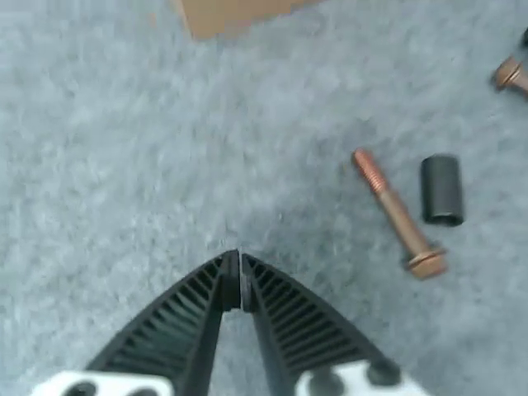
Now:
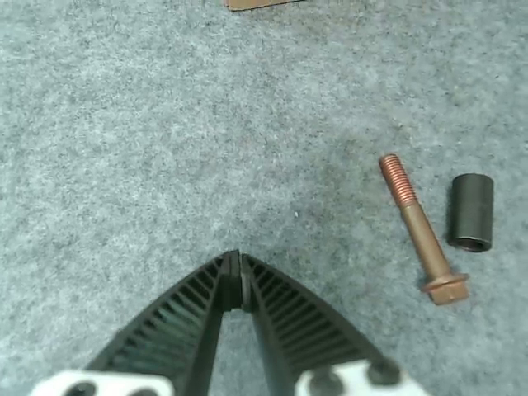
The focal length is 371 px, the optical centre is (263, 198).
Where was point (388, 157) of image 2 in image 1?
[358, 151]
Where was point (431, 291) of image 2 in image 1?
[414, 268]
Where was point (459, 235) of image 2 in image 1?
[434, 213]
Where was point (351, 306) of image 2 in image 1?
[341, 293]
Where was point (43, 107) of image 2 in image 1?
[40, 157]
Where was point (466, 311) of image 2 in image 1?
[451, 282]
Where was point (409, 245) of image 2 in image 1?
[389, 228]
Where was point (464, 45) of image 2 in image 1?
[416, 37]
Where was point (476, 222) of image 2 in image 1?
[448, 199]
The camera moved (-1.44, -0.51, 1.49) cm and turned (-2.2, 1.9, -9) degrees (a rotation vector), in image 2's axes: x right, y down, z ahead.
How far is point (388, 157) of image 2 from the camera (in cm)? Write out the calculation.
Match in image 1: (358, 151)
Lens distortion: small
Without the rotation = (358, 151) rotated by (2.2, -1.9, 9) degrees = (353, 151)
Disparity in x = 353 - 388 = -35 px
Pixels from centre = 353 - 263 = 90 px
Depth = (focal length * move right - pixels from centre * move ahead) / disparity = (371 * (-1.44) - 90 * 1.49) / (-35) = (-534.24 - 134.1) / (-35) = -668.34 / (-35) = 19.1 cm
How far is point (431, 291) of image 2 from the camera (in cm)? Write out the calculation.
Match in image 1: (414, 268)
Lens distortion: small
Without the rotation = (414, 268) rotated by (2.2, -1.9, 9) degrees = (387, 274)
Disparity in x = 387 - 431 = -44 px
Pixels from centre = 387 - 263 = 124 px
Depth = (focal length * move right - pixels from centre * move ahead) / disparity = (371 * (-1.44) - 124 * 1.49) / (-44) = (-534.24 - 184.76) / (-44) = -719 / (-44) = 16.3 cm
